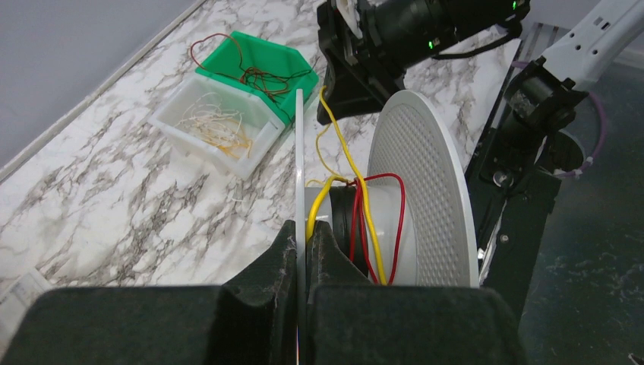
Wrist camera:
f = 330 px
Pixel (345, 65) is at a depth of 10 inches.
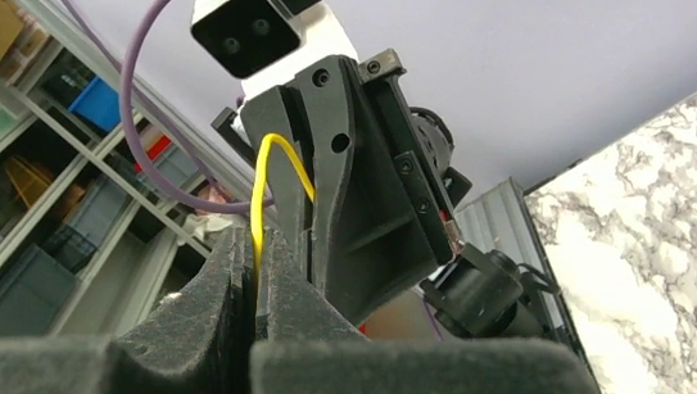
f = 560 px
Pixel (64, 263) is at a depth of 84 inches.
